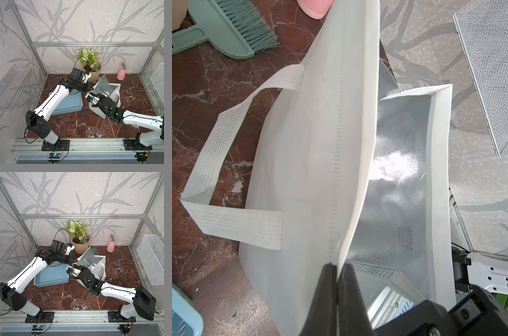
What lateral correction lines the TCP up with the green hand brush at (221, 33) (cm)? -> 20.2 to the left
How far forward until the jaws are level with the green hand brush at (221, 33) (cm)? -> 32.7
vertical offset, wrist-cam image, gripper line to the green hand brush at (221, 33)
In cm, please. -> 13.6 up
